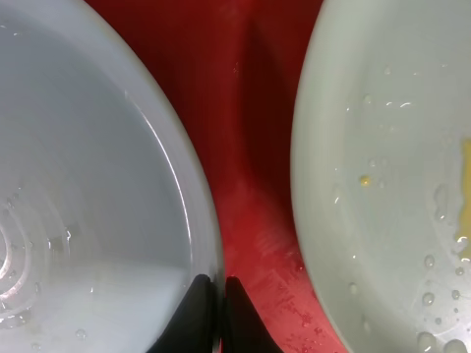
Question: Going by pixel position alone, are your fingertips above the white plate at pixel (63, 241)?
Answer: No.

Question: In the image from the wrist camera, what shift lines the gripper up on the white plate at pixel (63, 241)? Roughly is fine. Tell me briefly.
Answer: Roughly 5 cm left and 1 cm up.

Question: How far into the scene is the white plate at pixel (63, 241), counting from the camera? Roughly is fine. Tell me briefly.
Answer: Approximately 11 cm.

